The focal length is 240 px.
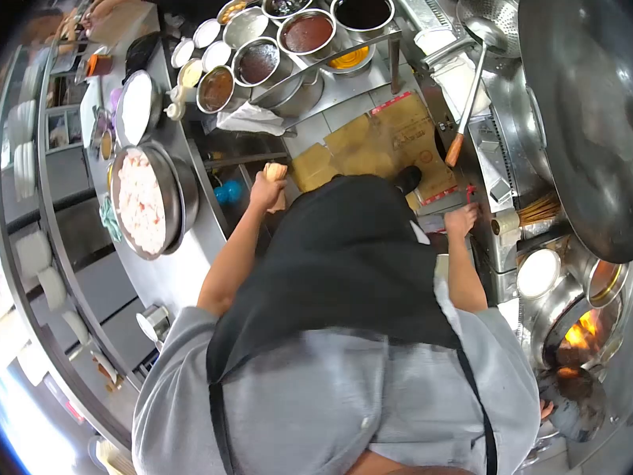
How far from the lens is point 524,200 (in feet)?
1.804

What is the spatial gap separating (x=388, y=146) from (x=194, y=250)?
117.1 cm

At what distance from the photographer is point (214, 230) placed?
78.3 centimetres

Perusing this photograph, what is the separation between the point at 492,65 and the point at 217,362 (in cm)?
89.8

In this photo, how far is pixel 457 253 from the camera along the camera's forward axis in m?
0.539

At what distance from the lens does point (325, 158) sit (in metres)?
1.416

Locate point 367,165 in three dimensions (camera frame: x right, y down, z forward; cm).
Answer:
(29.3, -41.7, 135.2)

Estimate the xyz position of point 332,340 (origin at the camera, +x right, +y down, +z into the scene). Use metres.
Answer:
(0.012, 0.081, 0.180)

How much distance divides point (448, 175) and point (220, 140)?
123.7 cm

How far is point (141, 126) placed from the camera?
0.622 metres

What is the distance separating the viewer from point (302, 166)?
4.805 feet

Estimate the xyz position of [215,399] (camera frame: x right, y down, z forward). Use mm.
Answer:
(-77, 119, 140)

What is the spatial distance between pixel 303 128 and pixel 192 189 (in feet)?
2.997

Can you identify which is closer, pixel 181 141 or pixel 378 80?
pixel 181 141

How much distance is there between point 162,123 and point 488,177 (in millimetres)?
1095

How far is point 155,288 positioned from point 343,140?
4.493 ft

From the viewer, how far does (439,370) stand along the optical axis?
0.171 metres

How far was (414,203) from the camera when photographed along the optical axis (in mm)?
1344

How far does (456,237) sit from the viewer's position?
58.1cm
